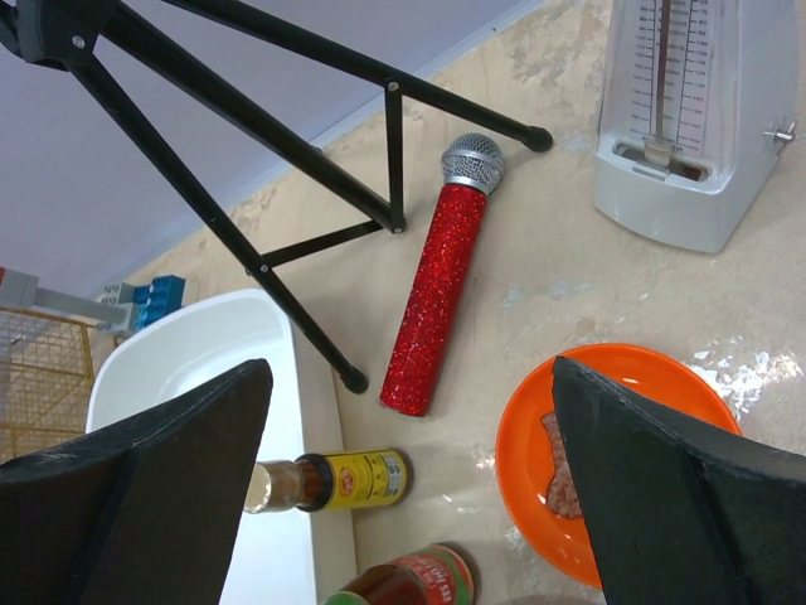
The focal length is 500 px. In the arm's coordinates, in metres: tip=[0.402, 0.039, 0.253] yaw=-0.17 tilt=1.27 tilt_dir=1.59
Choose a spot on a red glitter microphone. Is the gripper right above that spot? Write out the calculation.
Red glitter microphone: at (441, 290)
Spot straight below the gripper: (583, 434)
Offset right in the image ~ -0.088 m
Offset up in the image ~ 0.109 m
Image right, in the arm's axes = (cos(yaw), sin(yaw)) = (cos(-0.17), sin(-0.17)) = (0.986, -0.169)
Image up, in the arm's axes = (-sin(yaw), cos(yaw)) = (0.169, 0.986)
Move = offset right * image right + offset up * image up = -0.088 * (0.986, -0.169) + 0.109 * (0.169, 0.986) = (-0.068, 0.122) m
Goal = tip + move = (0.402, 0.039) + (-0.068, 0.122) = (0.334, 0.161) m
Distance to move = sqrt((-0.068)**2 + 0.122**2) = 0.140 m
Lined up (within 0.02 m)? 0.140 >= 0.02, so no
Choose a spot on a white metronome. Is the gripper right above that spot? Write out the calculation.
White metronome: at (686, 114)
Spot straight below the gripper: (583, 434)
Offset right in the image ~ 0.093 m
Offset up in the image ~ 0.147 m
Image right, in the arm's axes = (cos(yaw), sin(yaw)) = (cos(-0.17), sin(-0.17)) = (0.986, -0.169)
Image up, in the arm's axes = (-sin(yaw), cos(yaw)) = (0.169, 0.986)
Move = offset right * image right + offset up * image up = 0.093 * (0.986, -0.169) + 0.147 * (0.169, 0.986) = (0.117, 0.129) m
Goal = tip + move = (0.402, 0.039) + (0.117, 0.129) = (0.519, 0.168) m
Distance to move = sqrt(0.117**2 + 0.129**2) = 0.174 m
Lined up (within 0.02 m)? 0.174 >= 0.02, so no
